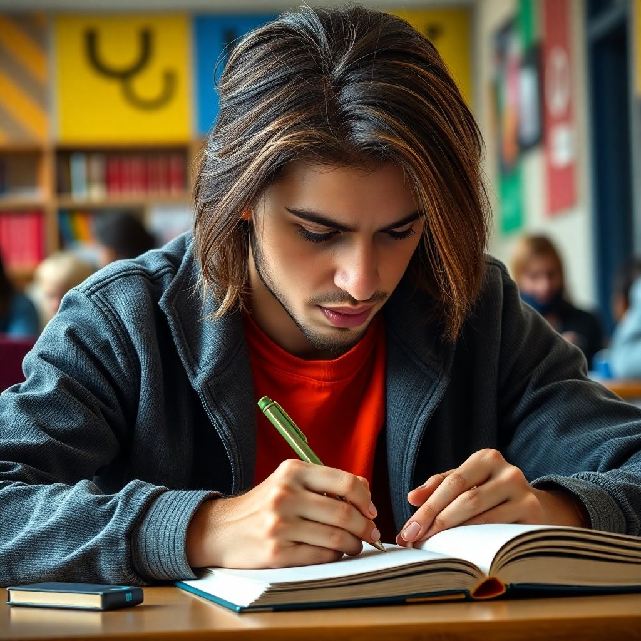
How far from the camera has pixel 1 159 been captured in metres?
6.87

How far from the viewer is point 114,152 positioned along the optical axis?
6.94 metres

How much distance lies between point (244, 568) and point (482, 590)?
0.22 metres

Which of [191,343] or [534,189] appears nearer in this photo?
[191,343]

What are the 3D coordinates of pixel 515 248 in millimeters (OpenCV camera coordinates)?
(922, -339, 4750)

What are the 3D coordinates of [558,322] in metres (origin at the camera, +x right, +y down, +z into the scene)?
(1.07, 0.01, 4.51)

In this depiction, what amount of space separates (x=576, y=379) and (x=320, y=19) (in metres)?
0.59

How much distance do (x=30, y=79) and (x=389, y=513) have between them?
20.1ft

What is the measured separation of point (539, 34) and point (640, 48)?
112 cm

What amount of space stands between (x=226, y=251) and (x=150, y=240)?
2.96 metres

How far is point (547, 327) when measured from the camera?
56.7 inches

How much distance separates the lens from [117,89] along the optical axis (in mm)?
6871

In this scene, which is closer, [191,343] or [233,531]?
[233,531]

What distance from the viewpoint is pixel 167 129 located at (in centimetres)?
685

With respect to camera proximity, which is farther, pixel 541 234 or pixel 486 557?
pixel 541 234

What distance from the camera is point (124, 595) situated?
32.0 inches

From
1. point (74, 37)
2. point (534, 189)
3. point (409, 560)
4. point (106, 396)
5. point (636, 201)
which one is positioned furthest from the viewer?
point (74, 37)

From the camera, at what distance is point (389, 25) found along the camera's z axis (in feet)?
4.14

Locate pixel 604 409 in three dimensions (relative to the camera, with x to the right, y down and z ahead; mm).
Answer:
(366, 114, 1297)

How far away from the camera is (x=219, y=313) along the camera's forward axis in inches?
49.9

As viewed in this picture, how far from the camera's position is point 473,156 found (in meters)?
1.26

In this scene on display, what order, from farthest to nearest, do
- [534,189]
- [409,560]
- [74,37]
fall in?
[74,37]
[534,189]
[409,560]

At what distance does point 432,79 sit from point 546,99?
4499 mm
